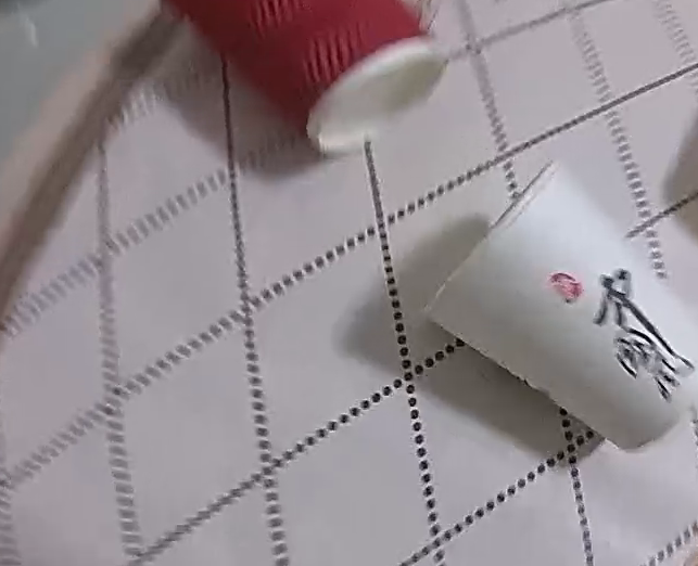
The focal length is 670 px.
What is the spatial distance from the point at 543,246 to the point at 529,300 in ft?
0.058

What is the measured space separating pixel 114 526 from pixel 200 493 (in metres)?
0.037

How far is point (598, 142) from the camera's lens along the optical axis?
0.287 metres

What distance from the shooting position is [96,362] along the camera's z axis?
0.253 meters

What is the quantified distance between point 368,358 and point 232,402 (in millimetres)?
54

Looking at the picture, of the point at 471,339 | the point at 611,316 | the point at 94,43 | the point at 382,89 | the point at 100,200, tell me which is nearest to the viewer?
the point at 611,316

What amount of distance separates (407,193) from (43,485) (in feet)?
0.618

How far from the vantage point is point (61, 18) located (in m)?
0.326

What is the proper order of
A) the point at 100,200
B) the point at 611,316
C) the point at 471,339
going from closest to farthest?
the point at 611,316 → the point at 471,339 → the point at 100,200

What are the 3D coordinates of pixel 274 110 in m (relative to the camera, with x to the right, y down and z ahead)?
(-0.034, -0.079, 0.292)

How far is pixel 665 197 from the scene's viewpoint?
0.278 metres

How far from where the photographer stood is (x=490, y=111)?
0.291 meters

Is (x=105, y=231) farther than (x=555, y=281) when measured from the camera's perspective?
Yes

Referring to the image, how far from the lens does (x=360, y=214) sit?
273 mm

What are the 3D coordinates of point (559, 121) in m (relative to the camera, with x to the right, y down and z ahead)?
(0.093, -0.078, 0.290)

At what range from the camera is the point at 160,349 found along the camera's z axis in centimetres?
25.5

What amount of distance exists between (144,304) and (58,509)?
0.290ft

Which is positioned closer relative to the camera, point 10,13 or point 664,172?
point 664,172

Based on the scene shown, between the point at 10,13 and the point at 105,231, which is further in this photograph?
the point at 10,13

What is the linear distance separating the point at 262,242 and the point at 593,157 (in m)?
0.149

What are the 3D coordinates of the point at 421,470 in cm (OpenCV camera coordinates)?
(2.7, 6.9, 23.7)

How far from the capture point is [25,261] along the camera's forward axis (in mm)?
270

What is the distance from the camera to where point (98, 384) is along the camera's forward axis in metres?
0.250
